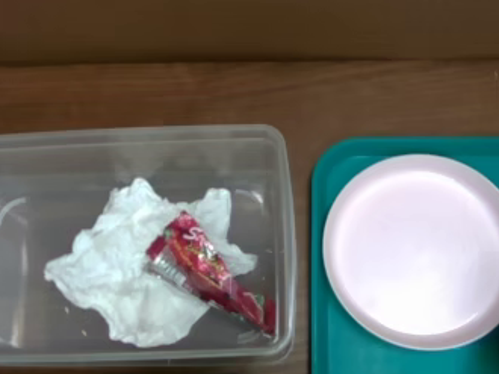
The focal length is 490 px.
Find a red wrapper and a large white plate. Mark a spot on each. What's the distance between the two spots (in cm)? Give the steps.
Red wrapper: pixel (188, 264), depth ≈ 42.8 cm
Large white plate: pixel (422, 232), depth ≈ 47.7 cm
Gap across the image ≈ 22.2 cm
Depth gap = 47.7 - 42.8 = 4.9 cm
Total distance = sqrt(gap across the image^2 + depth gap^2) = sqrt(22.2^2 + 4.9^2) = 22.7 cm
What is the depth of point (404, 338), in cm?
45.0
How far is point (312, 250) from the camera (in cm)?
47.2
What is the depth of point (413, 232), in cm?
47.7
